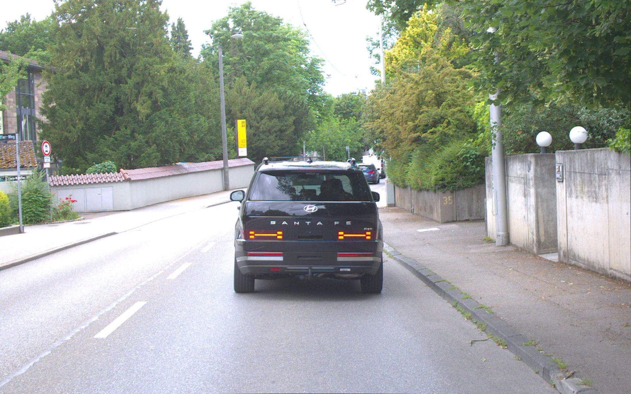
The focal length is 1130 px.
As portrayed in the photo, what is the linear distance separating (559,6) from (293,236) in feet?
16.8

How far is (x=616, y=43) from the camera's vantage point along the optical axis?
8471mm

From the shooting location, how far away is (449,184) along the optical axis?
2886cm

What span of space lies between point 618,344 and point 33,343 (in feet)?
17.8

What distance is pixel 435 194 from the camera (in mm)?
31298

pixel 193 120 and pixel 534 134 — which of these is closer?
pixel 534 134

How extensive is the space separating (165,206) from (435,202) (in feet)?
84.6

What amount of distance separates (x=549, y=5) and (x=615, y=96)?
38.3 inches

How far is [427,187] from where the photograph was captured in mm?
32048

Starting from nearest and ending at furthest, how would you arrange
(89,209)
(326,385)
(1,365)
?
(326,385), (1,365), (89,209)

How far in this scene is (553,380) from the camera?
8361mm

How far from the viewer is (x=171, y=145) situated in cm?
5846

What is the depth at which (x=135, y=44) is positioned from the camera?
5884 cm

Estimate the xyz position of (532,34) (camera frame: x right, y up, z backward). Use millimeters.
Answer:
(1699, 1225, -8734)

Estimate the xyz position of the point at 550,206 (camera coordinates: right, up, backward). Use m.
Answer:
(3.71, -0.21, -17.58)

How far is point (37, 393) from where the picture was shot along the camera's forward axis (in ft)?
26.7

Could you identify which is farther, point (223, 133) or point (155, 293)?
point (223, 133)

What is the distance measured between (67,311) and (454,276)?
5836 millimetres

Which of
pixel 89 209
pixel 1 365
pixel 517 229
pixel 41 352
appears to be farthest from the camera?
pixel 89 209

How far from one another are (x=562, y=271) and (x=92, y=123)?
1800 inches

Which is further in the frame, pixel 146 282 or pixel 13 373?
pixel 146 282

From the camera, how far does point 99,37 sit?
192ft

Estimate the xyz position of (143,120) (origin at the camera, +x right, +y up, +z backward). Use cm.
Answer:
(-896, 379, -5936)
